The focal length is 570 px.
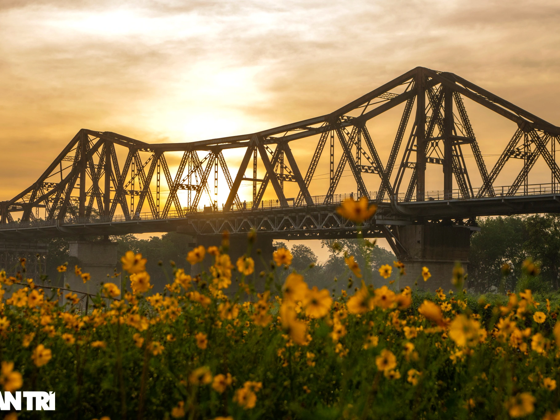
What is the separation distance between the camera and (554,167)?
39448 mm

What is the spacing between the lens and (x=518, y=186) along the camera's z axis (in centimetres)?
3811

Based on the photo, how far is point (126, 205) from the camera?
70146mm

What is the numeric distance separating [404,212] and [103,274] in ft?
149

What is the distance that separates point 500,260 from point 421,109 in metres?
38.8

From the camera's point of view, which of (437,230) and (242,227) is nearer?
(437,230)

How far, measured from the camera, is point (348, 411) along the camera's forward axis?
10.5 ft

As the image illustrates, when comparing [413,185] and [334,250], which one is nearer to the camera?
[334,250]

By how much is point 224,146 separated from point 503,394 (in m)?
58.8

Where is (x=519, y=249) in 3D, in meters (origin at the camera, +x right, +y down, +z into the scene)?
(32.50, 5.31, 76.90)

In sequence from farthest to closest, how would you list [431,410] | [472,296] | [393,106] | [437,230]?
[393,106]
[437,230]
[472,296]
[431,410]

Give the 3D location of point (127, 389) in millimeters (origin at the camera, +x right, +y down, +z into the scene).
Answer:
(-1245, 1462, 4626)

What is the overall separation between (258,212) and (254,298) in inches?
1768

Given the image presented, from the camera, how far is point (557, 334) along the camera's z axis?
9.82 ft

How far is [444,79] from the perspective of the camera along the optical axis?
47.0 meters

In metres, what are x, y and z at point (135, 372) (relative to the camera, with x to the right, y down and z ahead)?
(-1.27, 1.42, 4.98)

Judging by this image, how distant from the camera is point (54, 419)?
4.24 m

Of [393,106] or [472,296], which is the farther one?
[393,106]

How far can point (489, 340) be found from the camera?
6134 mm

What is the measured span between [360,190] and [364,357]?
41600mm

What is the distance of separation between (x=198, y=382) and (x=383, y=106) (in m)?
50.3

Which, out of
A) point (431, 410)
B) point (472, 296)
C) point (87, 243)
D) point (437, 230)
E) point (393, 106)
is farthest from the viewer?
point (87, 243)

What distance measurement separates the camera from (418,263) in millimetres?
40239
